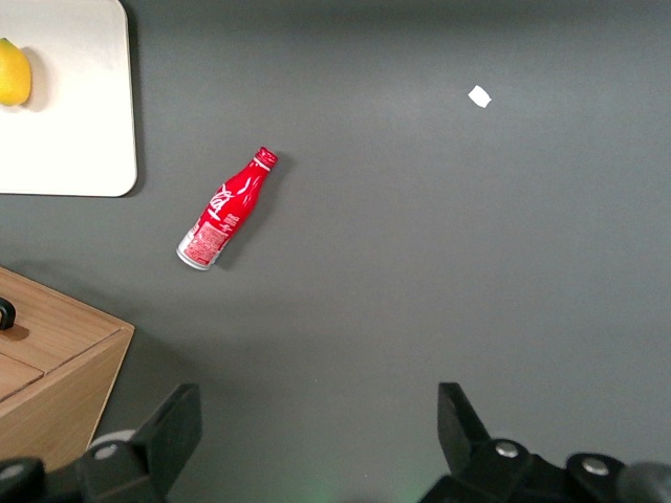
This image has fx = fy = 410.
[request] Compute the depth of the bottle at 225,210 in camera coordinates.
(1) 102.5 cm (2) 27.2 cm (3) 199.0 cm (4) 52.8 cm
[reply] (4)
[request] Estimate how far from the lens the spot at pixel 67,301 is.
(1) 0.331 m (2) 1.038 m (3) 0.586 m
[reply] (3)
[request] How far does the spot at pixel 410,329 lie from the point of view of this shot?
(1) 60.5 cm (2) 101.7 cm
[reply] (1)
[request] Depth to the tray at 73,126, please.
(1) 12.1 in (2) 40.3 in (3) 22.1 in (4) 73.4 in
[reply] (3)
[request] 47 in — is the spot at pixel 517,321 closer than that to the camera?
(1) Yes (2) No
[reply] (1)
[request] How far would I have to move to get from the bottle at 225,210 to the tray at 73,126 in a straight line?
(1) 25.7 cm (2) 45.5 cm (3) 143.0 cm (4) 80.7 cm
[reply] (1)
